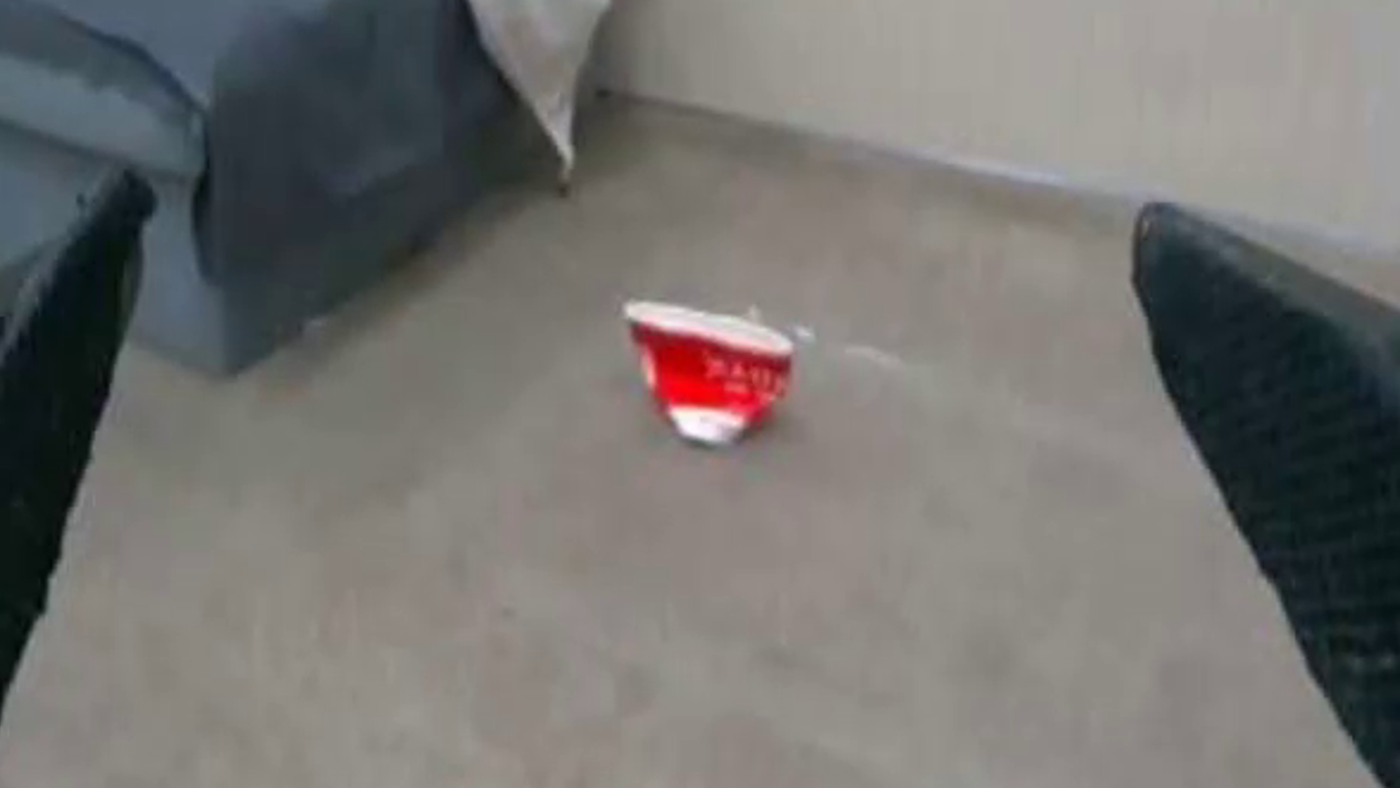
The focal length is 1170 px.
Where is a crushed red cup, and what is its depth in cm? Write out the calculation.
Location: (715, 370)
Opposite edges: (644, 366), (784, 394)
Apparent size = √((784 - 644)² + (394 - 366)²) = 143 px
True size ≈ 12.8 cm
Distance from the camera = focal length × true size / apparent size = 1170 × 12.8 / 143 = 104.7 cm
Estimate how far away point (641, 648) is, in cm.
85.7
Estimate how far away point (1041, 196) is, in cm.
139.5
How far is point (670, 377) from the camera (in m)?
1.061
